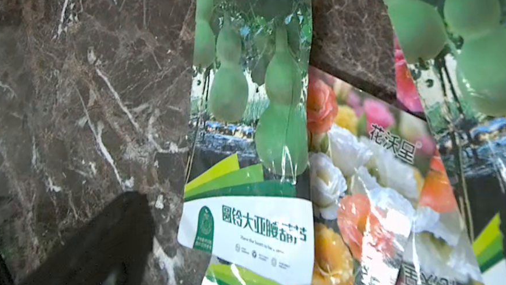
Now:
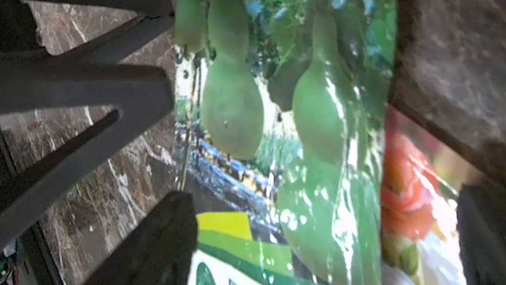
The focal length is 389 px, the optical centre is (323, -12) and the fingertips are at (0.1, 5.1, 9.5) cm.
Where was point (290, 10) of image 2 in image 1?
[264, 28]
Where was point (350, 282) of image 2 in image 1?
[294, 169]
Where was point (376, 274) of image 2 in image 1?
[306, 158]
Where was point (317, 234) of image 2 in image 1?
[277, 148]
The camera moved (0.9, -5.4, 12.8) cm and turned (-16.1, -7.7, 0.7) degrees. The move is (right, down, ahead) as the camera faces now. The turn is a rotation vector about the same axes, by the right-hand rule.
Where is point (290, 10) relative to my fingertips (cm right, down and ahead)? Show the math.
Match in image 1: (264, 28)
Lens distortion: small
With the camera's turn undone = (264, 28) rotated by (16.1, 7.7, -0.7) degrees = (317, -82)
Parallax in y = -82 − 10 = -92 px
Pixels from centre = -82 − (-12) = -70 px
Depth = (focal length × move down − pixels from centre × move ahead) / parallax = (389 × (-5.4) − (-70) × 12.8) / (-92) = (-2100.6 − (-896)) / (-92) = -1204.6 / (-92) = 13.1 cm
Right of the camera = (x − centre x) × depth / focal length = (290 − 323) × 13.1 / 389 = -1.1 cm
Down from the camera = (y − centre y) × depth / focal length = (10 − (-12)) × 13.1 / 389 = 0.7 cm
From the fingertips = (right, down, depth) − fingertips = (-1.1, 0.7, 13.1) − (0.1, 5.1, 9.5) = (-1.2, -4.4, 3.6) cm
Between the fingers? no
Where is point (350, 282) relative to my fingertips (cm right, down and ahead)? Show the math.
Match in image 1: (294, 169)
Lens distortion: small
With the camera's turn undone = (294, 169) rotated by (16.1, 7.7, -0.7) degrees = (348, 48)
Parallax in y = 48 − 282 = -234 px
Pixels from centre = 48 − (-12) = 60 px
Depth = (focal length × move down − pixels from centre × move ahead) / parallax = (389 × (-5.4) − 60 × 12.8) / (-234) = (-2100.6 − 768) / (-234) = -2868.6 / (-234) = 12.3 cm
Right of the camera ≈ 0.9 cm
Down from the camera ≈ 8.7 cm
From the fingertips = (right, down, depth) − fingertips = (0.9, 8.7, 12.3) − (0.1, 5.1, 9.5) = (0.8, 3.6, 2.8) cm
Between the fingers? no
